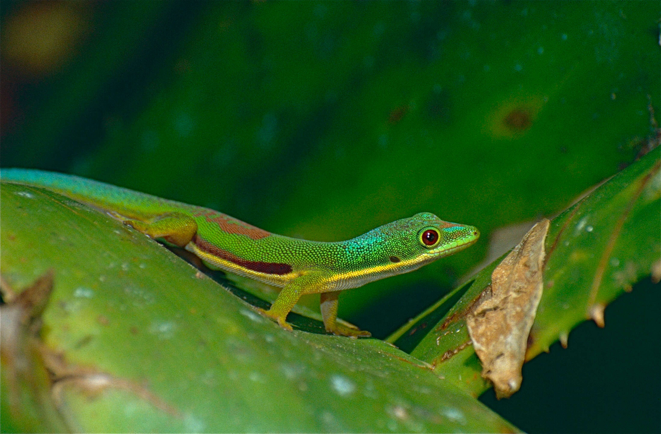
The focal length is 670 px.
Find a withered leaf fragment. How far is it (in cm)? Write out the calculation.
Location: (510, 312)
Endpoints: (496, 396), (541, 220)
Span in the image = sqrt((541 - 496)^2 + (396 - 220)^2) = 182 px
Physical span ≈ 2.7 cm
Distance from the camera = focal length * physical span / span in the image = 670 * 2.7 / 182 = 9.9 cm
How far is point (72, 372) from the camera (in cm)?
7.9
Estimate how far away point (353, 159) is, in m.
0.143
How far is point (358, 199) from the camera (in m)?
0.143
